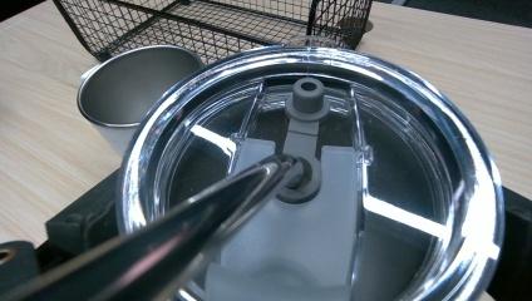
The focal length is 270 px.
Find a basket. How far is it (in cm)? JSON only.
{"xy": [261, 23], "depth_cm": 42.0}
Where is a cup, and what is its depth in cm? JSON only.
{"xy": [126, 84], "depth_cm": 21.4}
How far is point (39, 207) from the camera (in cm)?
24.6
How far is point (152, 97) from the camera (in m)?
0.233
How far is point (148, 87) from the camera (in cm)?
22.7
